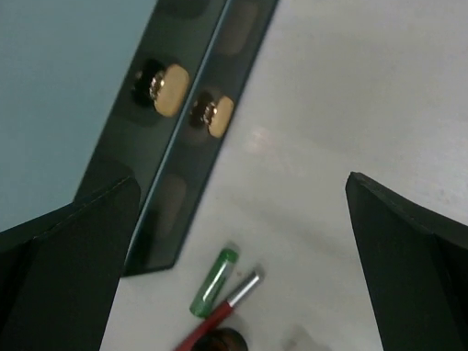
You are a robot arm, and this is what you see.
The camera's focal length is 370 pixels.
How distant is the green tube from the gripper fingertips in millimetres? Format: JSON Answer: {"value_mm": 248}
left/right distance from the fingertips to the red pencil
[millimetres] Format: JSON Use signs: + is right. Answer: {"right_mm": 2}
How far past the fingertips, in the pointing direction, is the red pencil in millimetres? Format: JSON Answer: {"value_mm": 32}
